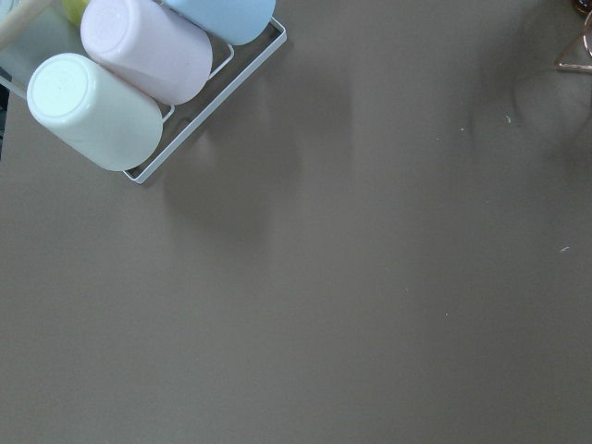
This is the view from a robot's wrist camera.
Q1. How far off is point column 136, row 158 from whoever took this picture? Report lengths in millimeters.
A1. 366 mm

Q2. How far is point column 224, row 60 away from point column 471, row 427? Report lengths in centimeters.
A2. 43.5 cm

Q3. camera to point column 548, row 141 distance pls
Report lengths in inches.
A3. 16.5 in

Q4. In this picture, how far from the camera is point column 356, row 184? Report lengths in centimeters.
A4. 43.2 cm

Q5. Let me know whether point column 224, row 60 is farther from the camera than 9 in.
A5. Yes

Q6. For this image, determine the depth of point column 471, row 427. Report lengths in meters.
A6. 0.386 m

